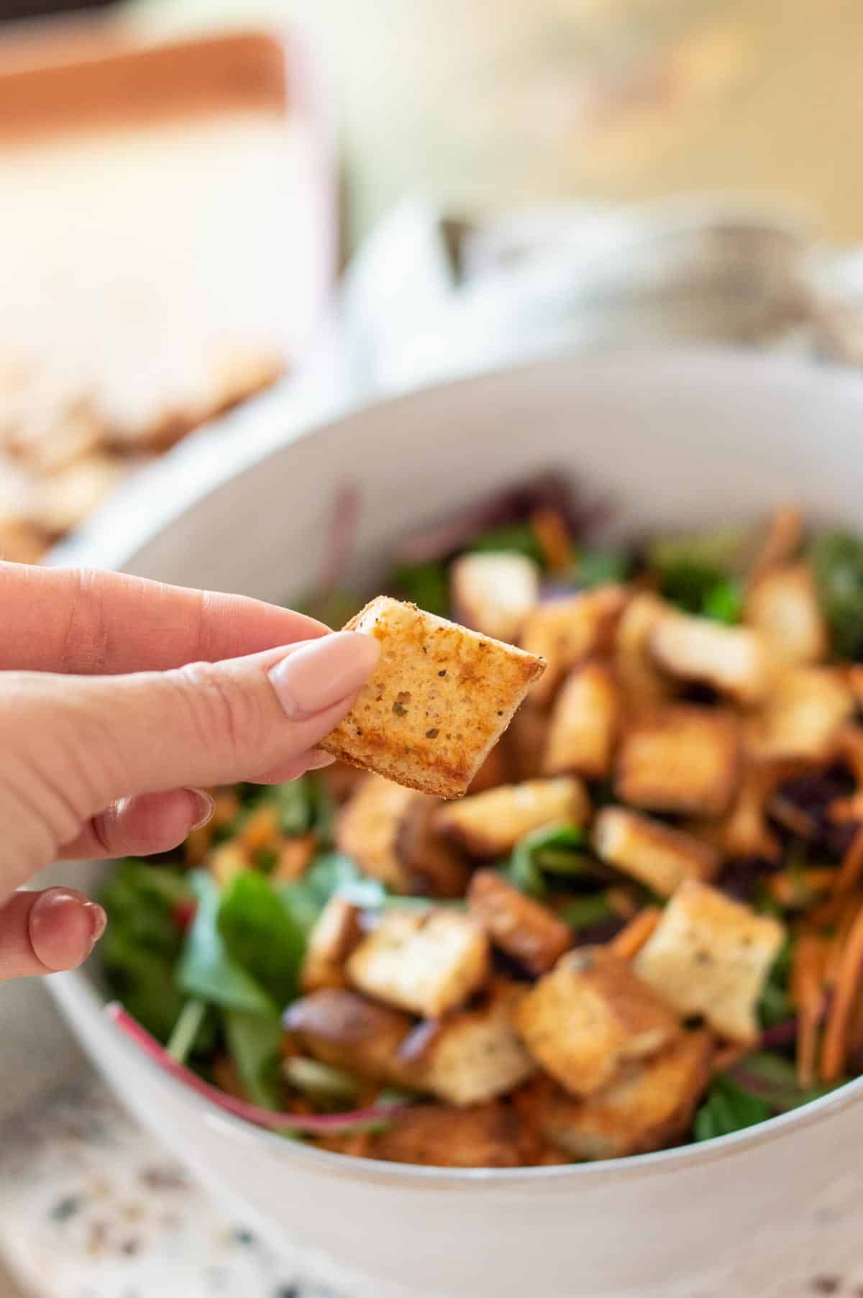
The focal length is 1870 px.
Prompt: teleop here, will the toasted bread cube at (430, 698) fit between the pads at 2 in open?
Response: yes

